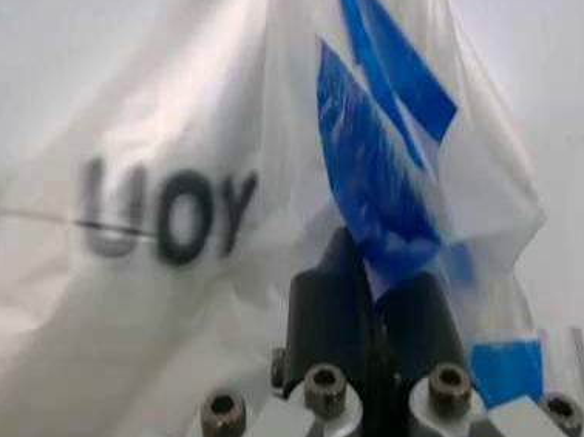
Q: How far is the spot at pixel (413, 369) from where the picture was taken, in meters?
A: About 0.095 m from the camera.
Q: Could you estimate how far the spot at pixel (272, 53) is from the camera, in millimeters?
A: 226 mm or so.
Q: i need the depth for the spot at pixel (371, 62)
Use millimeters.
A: Maybe 146 mm.
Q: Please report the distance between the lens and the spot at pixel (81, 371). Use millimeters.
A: Roughly 223 mm from the viewpoint.
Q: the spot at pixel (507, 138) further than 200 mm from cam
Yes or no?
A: yes
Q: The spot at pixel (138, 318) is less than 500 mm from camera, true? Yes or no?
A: yes
